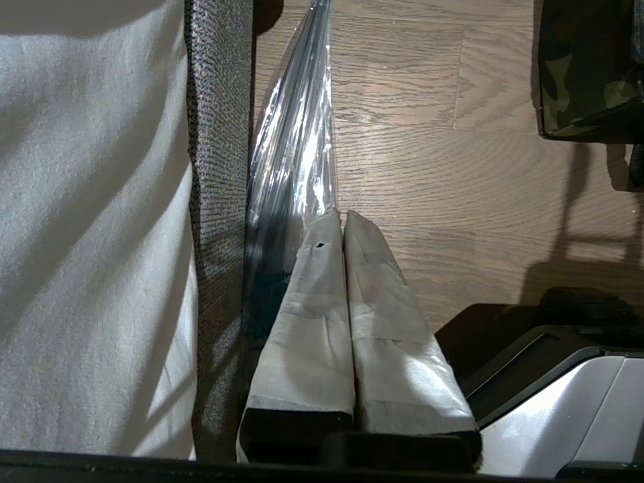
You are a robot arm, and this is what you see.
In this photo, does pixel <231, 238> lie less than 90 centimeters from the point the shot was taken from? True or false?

true

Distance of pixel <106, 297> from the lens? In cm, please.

I'd say 17.2 centimeters.

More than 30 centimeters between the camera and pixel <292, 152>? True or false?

true

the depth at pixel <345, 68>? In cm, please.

Pixel <345, 68> sits about 57.8 centimeters away.

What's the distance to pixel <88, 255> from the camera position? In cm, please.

Roughly 15.8 centimeters from the viewpoint.

